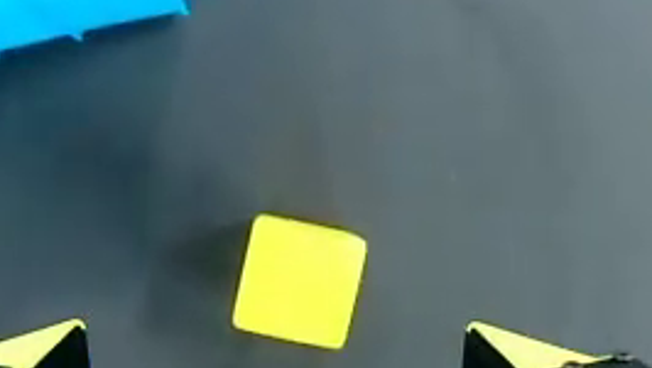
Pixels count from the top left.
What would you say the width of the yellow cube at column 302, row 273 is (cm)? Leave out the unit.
3.0
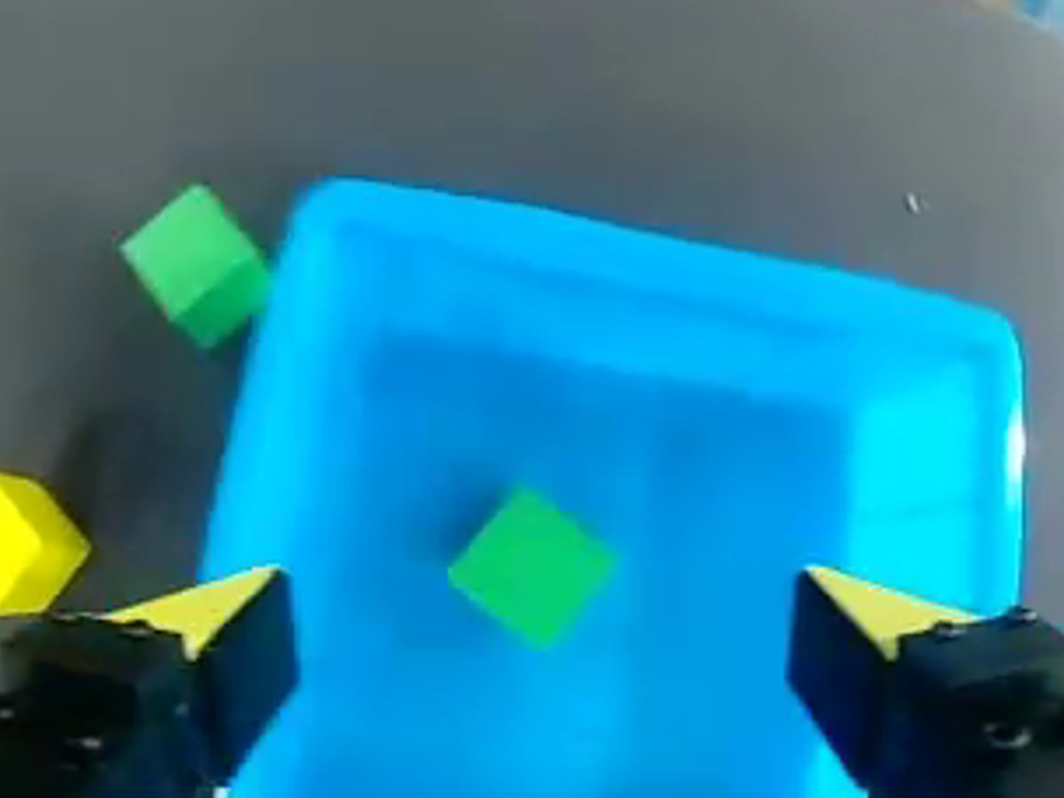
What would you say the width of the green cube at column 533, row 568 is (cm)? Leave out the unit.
2.9
